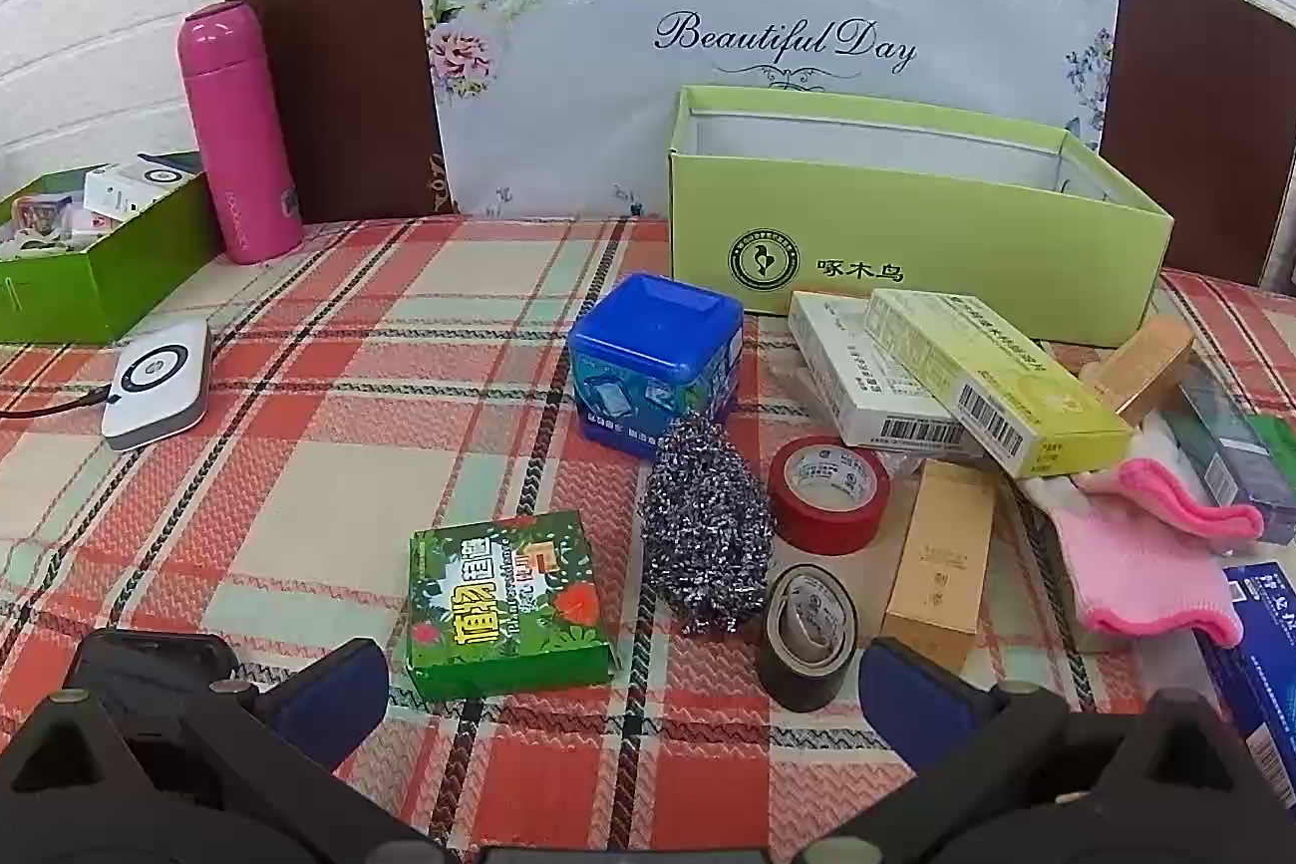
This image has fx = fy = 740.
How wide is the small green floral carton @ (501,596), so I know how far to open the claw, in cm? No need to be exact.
Roughly 6 cm.

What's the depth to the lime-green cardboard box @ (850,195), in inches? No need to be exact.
Roughly 13 in.

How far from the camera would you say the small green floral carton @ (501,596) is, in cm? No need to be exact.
Roughly 23 cm.

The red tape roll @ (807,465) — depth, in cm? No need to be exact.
Roughly 28 cm.

